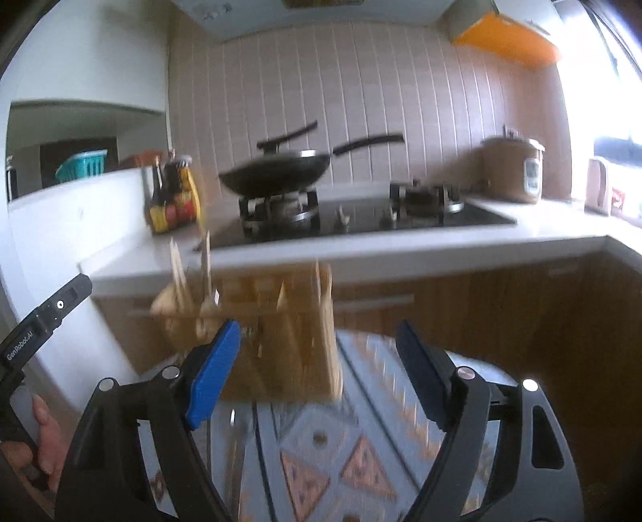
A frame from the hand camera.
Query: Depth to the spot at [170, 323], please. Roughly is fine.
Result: 21 centimetres
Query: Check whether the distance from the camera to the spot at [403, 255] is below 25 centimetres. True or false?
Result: false
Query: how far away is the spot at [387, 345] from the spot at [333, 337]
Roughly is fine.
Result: 13 centimetres
